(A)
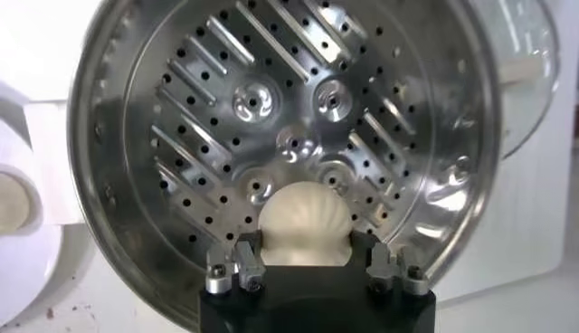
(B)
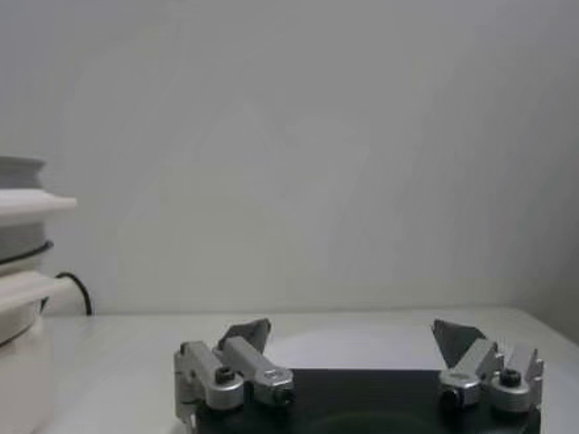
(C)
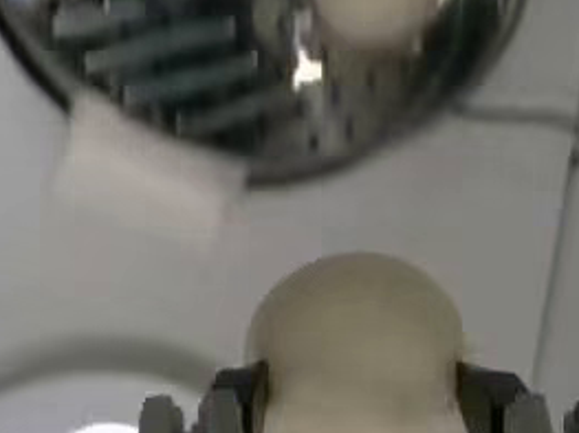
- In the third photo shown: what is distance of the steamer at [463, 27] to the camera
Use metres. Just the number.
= 0.394
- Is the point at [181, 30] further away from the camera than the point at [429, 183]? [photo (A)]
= no
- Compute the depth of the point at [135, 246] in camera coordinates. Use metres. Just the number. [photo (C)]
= 0.529
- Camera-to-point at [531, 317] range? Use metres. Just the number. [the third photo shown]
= 0.607
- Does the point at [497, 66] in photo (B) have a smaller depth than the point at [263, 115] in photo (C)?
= no
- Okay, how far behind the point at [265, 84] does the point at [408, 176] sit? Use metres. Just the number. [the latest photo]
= 0.181
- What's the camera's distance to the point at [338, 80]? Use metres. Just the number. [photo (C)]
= 0.420
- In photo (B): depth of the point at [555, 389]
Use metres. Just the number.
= 0.379
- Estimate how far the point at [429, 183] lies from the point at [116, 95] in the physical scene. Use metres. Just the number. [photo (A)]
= 0.274
